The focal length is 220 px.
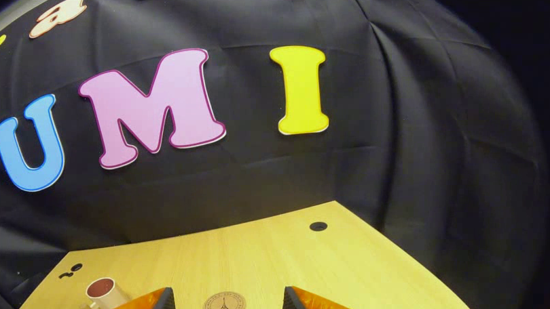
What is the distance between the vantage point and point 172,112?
1.652 feet

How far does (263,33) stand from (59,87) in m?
0.594

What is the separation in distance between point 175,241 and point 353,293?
1.792ft

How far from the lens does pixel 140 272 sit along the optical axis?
0.411m

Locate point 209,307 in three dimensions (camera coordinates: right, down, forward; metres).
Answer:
(-0.109, 0.332, 0.306)

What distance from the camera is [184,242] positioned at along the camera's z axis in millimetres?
575

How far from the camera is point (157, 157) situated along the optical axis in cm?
51.7

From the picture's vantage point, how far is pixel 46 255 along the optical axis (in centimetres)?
39.7

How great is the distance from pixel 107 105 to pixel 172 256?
1.690 feet

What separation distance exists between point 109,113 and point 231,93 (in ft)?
1.062

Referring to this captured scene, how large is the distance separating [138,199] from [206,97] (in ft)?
1.261

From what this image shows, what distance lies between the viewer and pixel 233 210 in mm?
640

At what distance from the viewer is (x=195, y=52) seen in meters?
0.491

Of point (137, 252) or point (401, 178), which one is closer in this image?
point (137, 252)

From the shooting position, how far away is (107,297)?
221 millimetres

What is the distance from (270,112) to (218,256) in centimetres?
46.5

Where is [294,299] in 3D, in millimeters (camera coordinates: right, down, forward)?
(18, 99, 107)

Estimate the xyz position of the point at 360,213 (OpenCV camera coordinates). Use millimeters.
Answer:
(349, 242, 792)

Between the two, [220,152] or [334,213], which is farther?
[334,213]

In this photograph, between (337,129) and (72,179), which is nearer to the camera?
(72,179)

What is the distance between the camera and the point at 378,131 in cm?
73.5
